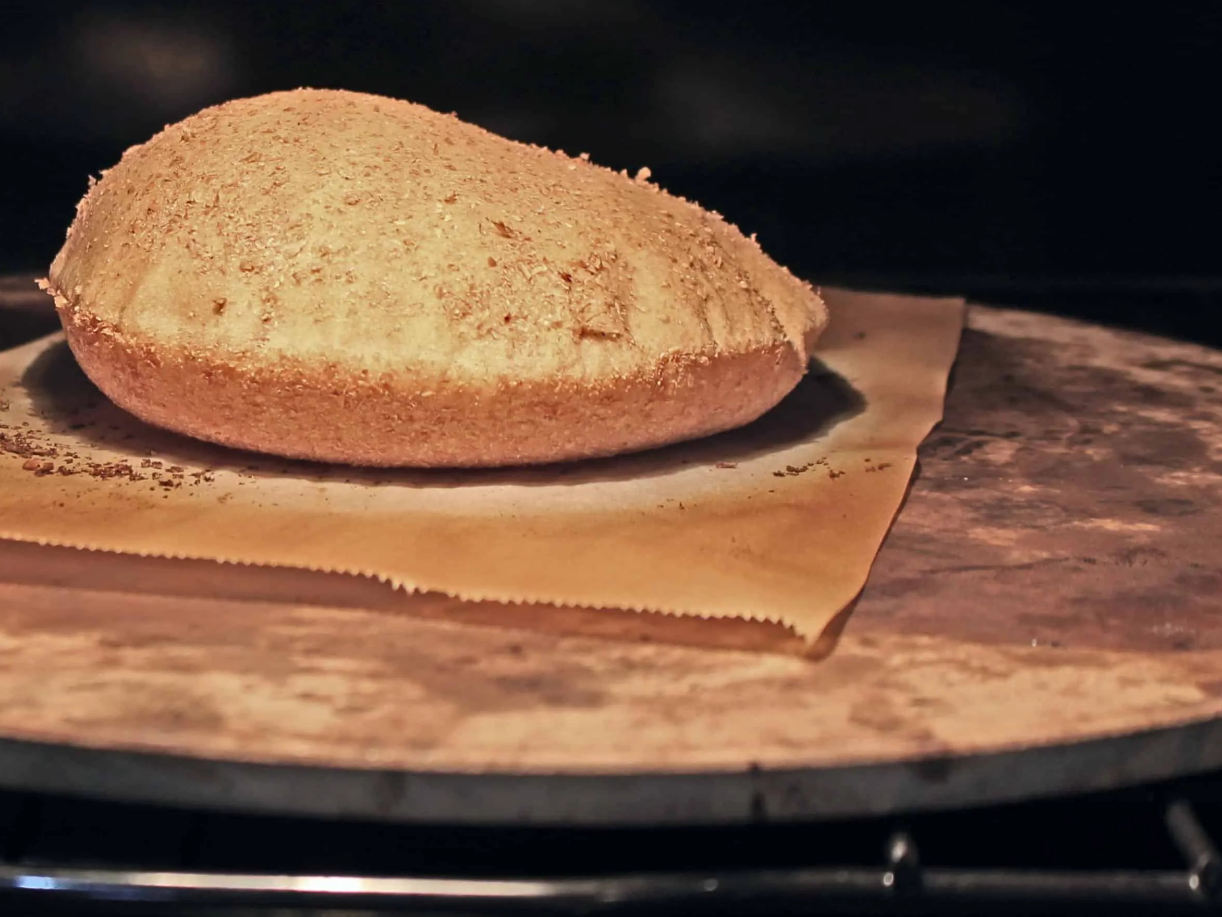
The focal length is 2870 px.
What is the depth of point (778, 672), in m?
0.482
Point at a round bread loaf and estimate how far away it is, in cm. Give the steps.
Location: (418, 291)
Edges: (63, 256), (815, 333)
Size in the image = sqrt((815 - 63)**2 + (333 - 256)**2) = 756 px
Actual size ~ 15.5 cm
Depth = focal length * actual size / size in the image = 2870 * 15.5 / 756 = 58.8 cm
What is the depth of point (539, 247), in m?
0.585
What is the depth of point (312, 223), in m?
0.587
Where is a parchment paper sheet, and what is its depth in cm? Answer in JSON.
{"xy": [406, 529], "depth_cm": 54.0}
